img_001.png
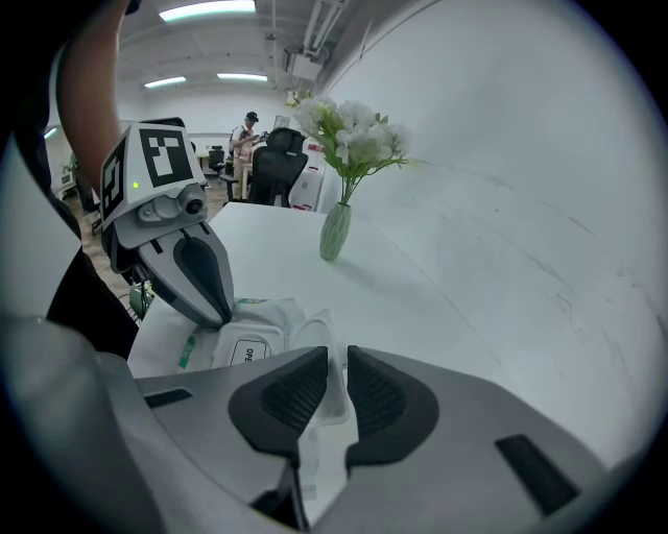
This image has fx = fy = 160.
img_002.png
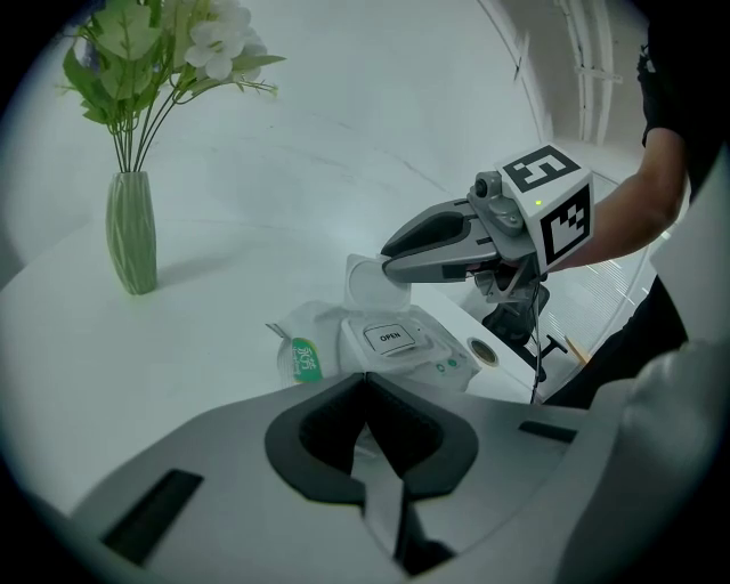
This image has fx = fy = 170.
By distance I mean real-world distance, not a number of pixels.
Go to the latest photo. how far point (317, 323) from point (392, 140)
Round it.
about 0.6 m
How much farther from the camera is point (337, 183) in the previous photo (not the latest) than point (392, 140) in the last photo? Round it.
0.9 m
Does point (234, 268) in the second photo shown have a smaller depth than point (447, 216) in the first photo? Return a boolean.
true
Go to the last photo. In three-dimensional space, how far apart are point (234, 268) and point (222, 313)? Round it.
about 0.1 m
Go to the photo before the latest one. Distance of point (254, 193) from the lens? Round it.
about 1.2 m
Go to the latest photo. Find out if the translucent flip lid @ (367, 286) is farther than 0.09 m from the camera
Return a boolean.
true
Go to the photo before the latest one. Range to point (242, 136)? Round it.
about 2.1 m
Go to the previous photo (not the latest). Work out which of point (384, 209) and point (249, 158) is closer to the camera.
point (384, 209)
